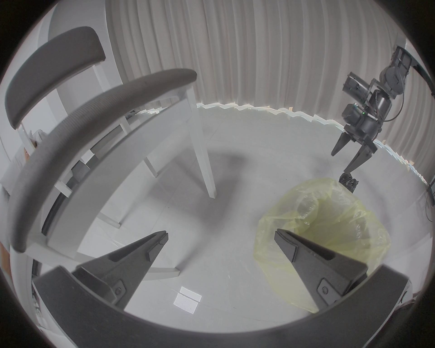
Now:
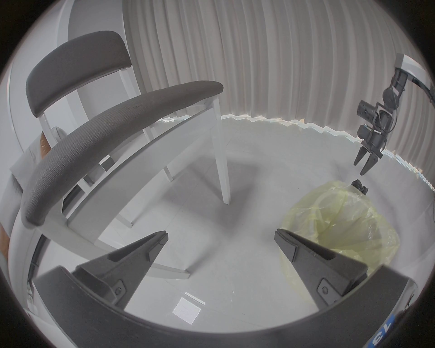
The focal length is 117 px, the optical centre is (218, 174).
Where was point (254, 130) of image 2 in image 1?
[241, 119]
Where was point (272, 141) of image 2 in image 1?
[260, 130]
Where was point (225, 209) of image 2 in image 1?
[211, 203]
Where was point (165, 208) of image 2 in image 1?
[151, 206]
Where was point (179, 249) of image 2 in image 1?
[167, 247]
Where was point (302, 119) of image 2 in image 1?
[291, 108]
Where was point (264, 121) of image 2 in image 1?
[252, 110]
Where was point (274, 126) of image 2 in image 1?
[262, 115]
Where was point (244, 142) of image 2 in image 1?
[230, 132]
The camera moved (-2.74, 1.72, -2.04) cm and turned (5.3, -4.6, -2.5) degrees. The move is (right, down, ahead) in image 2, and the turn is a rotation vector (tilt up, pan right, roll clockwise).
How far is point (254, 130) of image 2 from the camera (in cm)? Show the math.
Match in image 1: (241, 119)
Lens distortion: small
Corrected for the turn = (241, 119) rotated by (-5.3, 4.6, 2.5) degrees = (252, 132)
Disparity in x = 252 − 254 = -2 px, too small to triangulate
Depth by eye ≈ 101.1 cm
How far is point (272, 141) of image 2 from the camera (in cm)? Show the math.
Match in image 1: (260, 130)
Lens distortion: too large to triangulate
Depth by eye ≈ 84.0 cm
